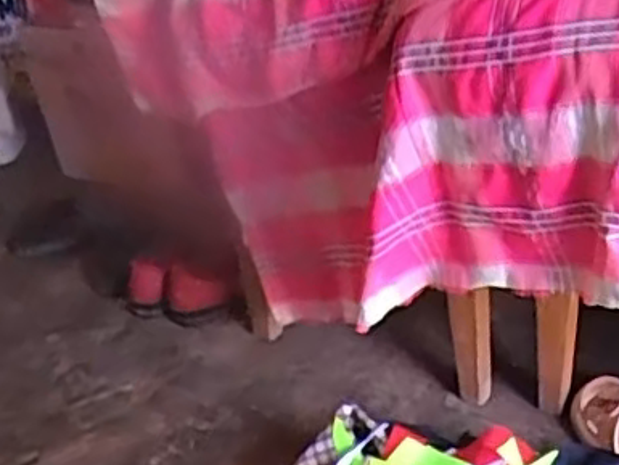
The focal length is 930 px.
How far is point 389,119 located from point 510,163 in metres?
0.16

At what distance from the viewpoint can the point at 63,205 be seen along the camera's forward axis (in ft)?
5.77

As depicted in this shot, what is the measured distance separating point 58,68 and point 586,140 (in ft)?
3.86

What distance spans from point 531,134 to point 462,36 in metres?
0.12

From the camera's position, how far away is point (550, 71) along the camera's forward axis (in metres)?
0.81

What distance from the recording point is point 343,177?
112.1cm

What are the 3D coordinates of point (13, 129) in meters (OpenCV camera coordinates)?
(-0.567, -0.203, 1.986)

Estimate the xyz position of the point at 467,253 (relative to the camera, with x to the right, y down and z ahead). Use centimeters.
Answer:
(16.5, 2.2, 96.5)

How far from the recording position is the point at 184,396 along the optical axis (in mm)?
1317

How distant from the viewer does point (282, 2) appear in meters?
1.05

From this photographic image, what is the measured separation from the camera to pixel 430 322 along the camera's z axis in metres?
1.33

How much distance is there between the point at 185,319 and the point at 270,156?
37.2 centimetres

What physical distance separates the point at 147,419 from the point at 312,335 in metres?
0.24

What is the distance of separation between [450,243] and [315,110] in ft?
0.79

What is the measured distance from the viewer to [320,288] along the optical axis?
1.23 m

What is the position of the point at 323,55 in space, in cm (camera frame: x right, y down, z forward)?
(1.8, -19.5, 104.1)

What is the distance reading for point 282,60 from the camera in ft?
3.55

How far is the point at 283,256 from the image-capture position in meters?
1.24
